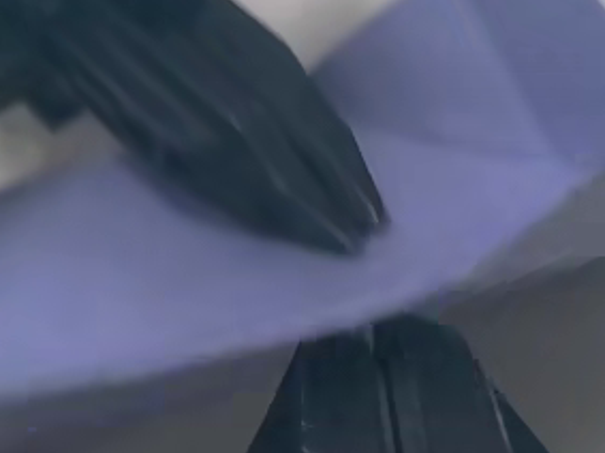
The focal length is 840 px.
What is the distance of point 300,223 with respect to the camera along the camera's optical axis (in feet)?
0.457

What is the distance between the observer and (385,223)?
14.2 cm

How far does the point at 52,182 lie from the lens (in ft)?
0.569

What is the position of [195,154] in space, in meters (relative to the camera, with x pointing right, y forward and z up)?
(-0.018, 0.142, 0.012)

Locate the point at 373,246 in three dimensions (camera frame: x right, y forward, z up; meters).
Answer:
(0.012, 0.139, -0.003)

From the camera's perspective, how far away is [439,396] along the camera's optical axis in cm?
7.2

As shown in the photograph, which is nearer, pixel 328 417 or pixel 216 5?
pixel 328 417

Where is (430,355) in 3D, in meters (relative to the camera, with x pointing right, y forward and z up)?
(0.012, 0.077, -0.012)

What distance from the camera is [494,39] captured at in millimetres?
163

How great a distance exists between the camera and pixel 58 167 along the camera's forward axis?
0.176 meters

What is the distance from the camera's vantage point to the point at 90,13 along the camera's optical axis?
0.494 ft

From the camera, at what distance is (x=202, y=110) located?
0.463ft

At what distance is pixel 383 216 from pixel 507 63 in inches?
1.64

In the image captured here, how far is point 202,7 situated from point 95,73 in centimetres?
2.3

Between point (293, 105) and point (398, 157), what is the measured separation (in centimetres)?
2.7

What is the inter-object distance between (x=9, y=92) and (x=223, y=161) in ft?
0.155

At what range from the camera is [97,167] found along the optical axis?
0.566ft

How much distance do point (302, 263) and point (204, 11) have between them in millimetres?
50

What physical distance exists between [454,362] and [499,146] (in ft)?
0.278
